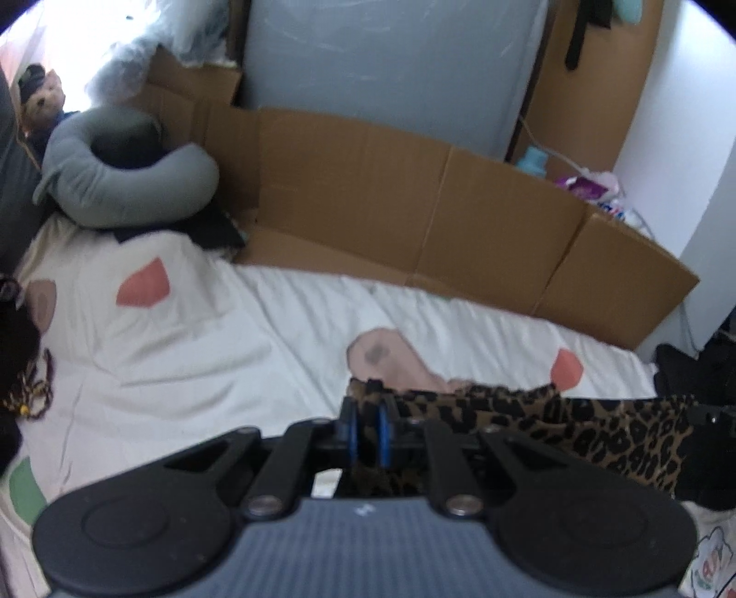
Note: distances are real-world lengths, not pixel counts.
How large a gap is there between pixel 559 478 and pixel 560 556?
2.5 cm

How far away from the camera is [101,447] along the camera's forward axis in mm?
245

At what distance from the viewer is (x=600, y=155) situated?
0.520 metres

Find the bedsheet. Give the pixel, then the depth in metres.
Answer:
(193, 350), 0.341 metres

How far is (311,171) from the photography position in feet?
1.661

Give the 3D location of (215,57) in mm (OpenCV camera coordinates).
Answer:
(-230, -425, 387)

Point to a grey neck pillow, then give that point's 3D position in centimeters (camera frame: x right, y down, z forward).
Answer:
(115, 184), at (-31.8, -18.2, 33.6)

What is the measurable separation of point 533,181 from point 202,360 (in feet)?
1.471

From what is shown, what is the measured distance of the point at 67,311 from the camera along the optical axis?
1.075ft

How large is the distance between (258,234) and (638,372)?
67.1 cm

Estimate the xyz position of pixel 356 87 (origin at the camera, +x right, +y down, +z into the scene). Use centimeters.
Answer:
(-0.8, -35.1, 42.2)

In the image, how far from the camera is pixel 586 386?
1.262 ft

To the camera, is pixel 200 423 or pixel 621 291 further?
pixel 621 291

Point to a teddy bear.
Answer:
[39,104]

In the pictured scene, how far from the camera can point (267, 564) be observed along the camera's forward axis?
4.3 centimetres

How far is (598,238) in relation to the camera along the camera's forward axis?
1.236 ft

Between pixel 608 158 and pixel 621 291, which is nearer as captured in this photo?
pixel 621 291

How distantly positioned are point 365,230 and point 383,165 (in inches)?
4.40

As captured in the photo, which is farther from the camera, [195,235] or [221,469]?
[195,235]

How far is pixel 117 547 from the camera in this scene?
3.9 cm
